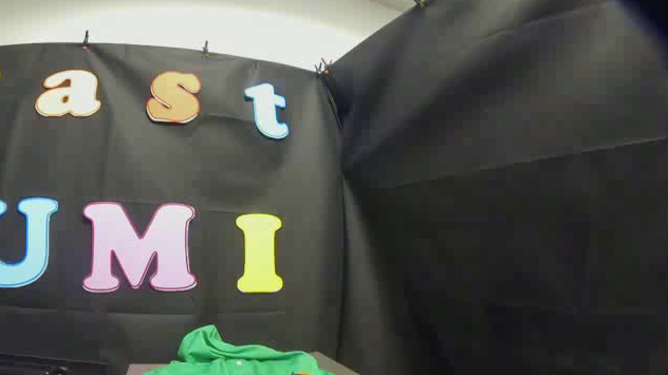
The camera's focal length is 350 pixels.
Determine whether point (280, 4) is located at a distance greater than 1 metre from the camera.
yes

Report the depth value at point (253, 155). Report lengths in m.
about 1.25 metres

which is nearer, point (321, 142) or point (92, 164)
point (92, 164)

Looking at this photo, what's the depth of point (301, 72), in m?
about 1.54 metres

How much distance separates the camera from point (23, 305), in m?
about 0.62 metres

Tell me the distance from the camera to point (164, 248). Report lengths in m.
about 0.96 metres

